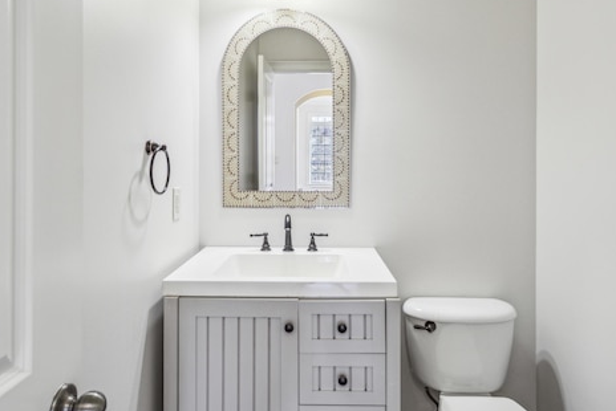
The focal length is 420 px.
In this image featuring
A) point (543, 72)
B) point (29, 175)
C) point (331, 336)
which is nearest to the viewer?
point (29, 175)

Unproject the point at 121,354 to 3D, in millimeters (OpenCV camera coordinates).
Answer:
(-514, 410, 1206)

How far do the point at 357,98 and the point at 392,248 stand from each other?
0.70 meters

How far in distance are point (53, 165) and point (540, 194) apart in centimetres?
187

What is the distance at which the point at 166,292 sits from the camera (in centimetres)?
140

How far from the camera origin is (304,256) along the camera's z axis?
1.81 m

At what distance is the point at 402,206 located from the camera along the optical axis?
1.91 metres

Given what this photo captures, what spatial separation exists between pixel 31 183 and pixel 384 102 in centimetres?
158

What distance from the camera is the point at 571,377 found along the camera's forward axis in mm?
1634

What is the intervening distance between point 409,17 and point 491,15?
0.37 meters

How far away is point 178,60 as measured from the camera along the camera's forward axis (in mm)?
1637

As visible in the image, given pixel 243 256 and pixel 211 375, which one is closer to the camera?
pixel 211 375

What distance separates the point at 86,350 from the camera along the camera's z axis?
39.8 inches

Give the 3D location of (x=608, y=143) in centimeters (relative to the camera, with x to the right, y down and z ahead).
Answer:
(100, -21, 137)

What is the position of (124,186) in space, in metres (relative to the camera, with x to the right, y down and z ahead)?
(-0.51, -0.06, 1.19)

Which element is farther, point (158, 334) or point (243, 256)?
point (243, 256)

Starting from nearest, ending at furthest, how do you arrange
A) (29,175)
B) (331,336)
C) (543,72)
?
(29,175)
(331,336)
(543,72)

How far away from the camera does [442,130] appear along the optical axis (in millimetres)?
1884

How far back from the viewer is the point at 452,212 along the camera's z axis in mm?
1904

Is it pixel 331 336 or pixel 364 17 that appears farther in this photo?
pixel 364 17

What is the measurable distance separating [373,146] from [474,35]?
683 millimetres

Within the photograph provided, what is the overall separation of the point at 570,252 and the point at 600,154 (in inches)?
16.5

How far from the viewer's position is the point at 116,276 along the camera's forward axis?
1.15 meters
